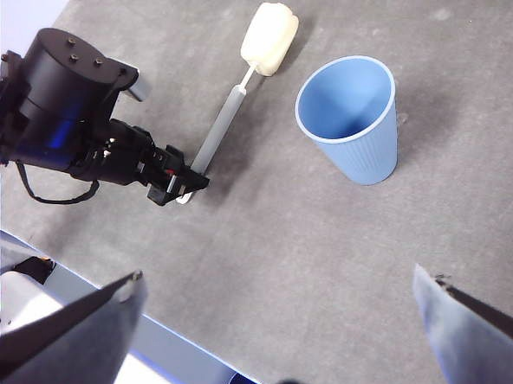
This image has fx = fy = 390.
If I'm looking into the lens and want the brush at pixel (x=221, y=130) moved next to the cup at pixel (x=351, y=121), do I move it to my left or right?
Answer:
left
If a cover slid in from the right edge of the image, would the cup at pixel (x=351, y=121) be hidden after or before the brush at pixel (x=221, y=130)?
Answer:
before
